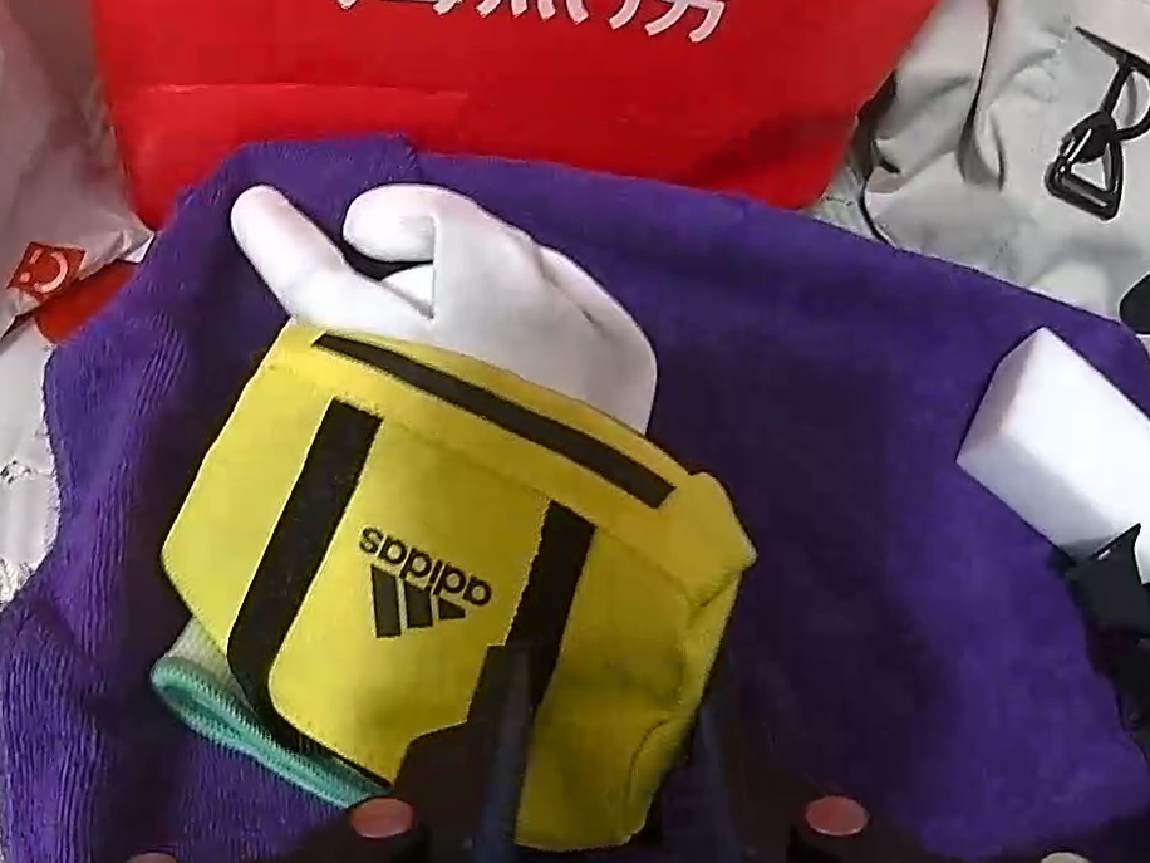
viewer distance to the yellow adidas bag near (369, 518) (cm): 12.1
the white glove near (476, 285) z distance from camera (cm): 15.2
